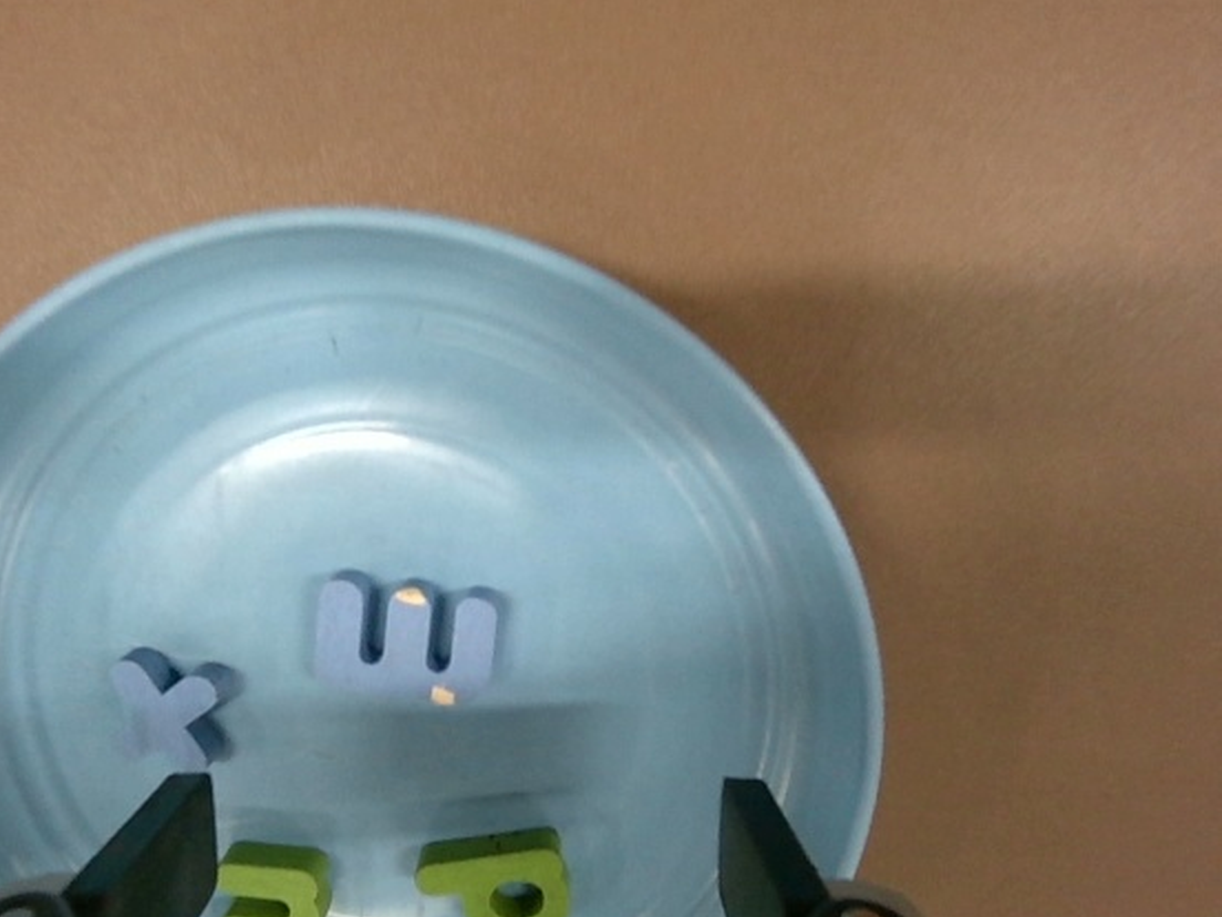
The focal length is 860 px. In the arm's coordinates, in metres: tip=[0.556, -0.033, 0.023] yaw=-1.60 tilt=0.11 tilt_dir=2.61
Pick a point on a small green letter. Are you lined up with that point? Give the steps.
Small green letter: pixel (505, 878)
Where the gripper would land: (479, 765)
Offset right in the image ≈ 0.006 m
Offset up in the image ≈ -0.023 m
Image right, in the arm's axes = (cos(yaw), sin(yaw)) = (cos(-1.60), sin(-1.60)) = (-0.029, -1.000)
Image up, in the arm's axes = (-sin(yaw), cos(yaw)) = (1.000, -0.029)
Move = offset right * image right + offset up * image up = 0.006 * (-0.029, -1.000) + (-0.023) * (1.000, -0.029) = (-0.023, -0.005) m
Goal = tip + move = (0.556, -0.033) + (-0.023, -0.005) = (0.533, -0.038) m
Length of the move = sqrt((-0.023)^2 + (-0.005)^2) = 0.024 m
Lined up (within 0.02 m)? 0.024 >= 0.02, so no
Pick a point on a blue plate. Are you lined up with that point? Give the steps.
Blue plate: pixel (264, 404)
Where the gripper would land: (479, 765)
Offset right in the image ≈ -0.040 m
Offset up in the image ≈ 0.080 m
Image right, in the arm's axes = (cos(yaw), sin(yaw)) = (cos(-1.60), sin(-1.60)) = (-0.029, -1.000)
Image up, in the arm's axes = (-sin(yaw), cos(yaw)) = (1.000, -0.029)
Move = offset right * image right + offset up * image up = -0.040 * (-0.029, -1.000) + 0.080 * (1.000, -0.029) = (0.081, 0.038) m
Goal = tip + move = (0.556, -0.033) + (0.081, 0.038) = (0.637, 0.005) m
Length of the move = sqrt(0.081^2 + 0.038^2) = 0.089 m
Lined up (within 0.02 m)? 0.089 >= 0.02, so no
